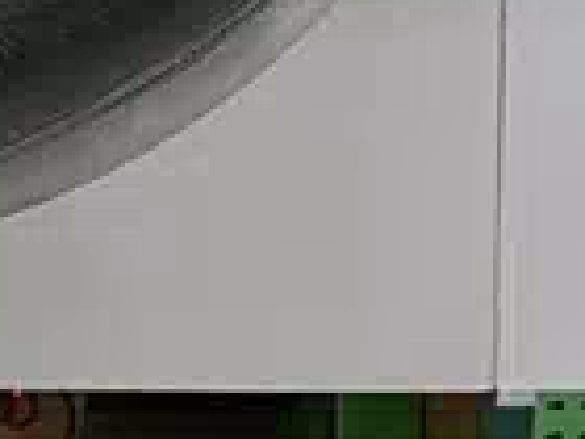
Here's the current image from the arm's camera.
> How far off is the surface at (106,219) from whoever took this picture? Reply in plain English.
From the lens, the surface at (106,219) is about 46.9 cm away.
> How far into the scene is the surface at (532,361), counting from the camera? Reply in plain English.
From where the picture was taken, the surface at (532,361) is about 49.5 cm away.
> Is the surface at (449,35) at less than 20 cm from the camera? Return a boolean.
false
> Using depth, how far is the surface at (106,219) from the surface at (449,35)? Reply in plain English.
The surface at (449,35) lies at a distance from the surface at (106,219) of about 19.8 cm.
